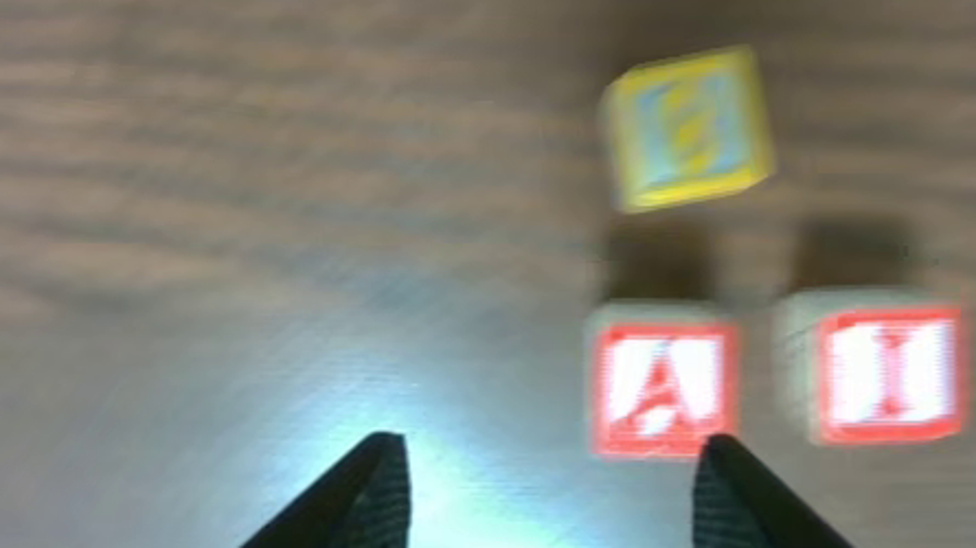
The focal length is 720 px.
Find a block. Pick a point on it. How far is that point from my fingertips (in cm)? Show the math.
Where the fingertips would meet: at (538, 470), depth ~ 9.5 cm
Block: at (683, 106), depth ~ 15.7 cm
Forward = object depth - fingertip depth = 15.7 - 9.5 = 6.2 cm
Right of the fingertips ~ 3.1 cm
Down from the fingertips ~ -5.8 cm
Straight-line distance = sqrt(forward**2 + right**2 + down**2) = sqrt(6.2**2 + 3.1**2 + (-5.8)**2) = 9.0 cm
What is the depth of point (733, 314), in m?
0.189
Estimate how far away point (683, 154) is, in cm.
15.8
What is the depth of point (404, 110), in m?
0.190
